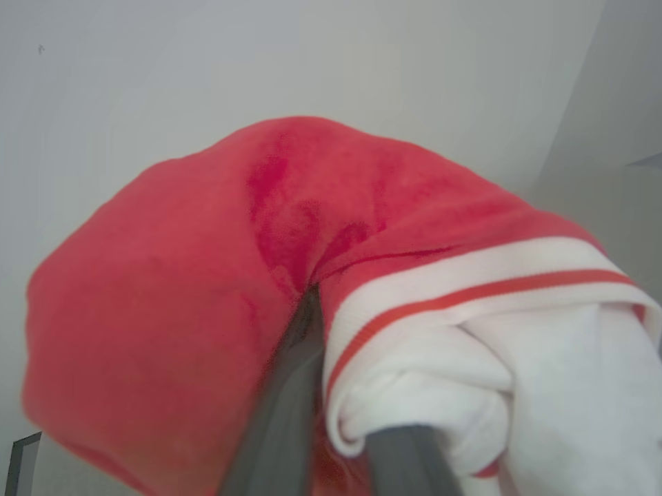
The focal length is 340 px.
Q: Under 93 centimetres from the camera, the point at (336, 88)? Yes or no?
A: yes
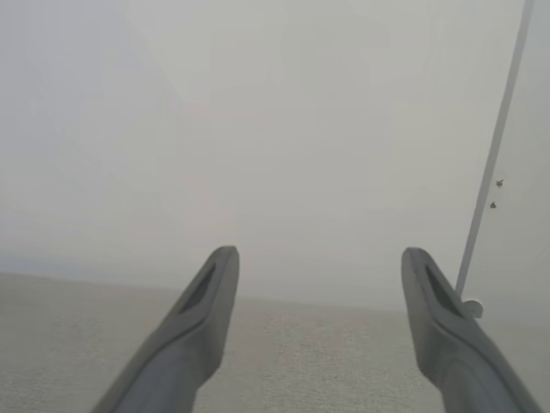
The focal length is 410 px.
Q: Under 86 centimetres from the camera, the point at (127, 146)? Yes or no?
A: yes
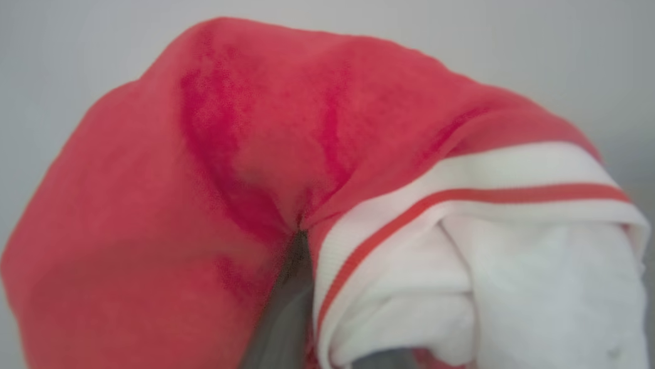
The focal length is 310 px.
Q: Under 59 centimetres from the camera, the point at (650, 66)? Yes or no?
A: yes
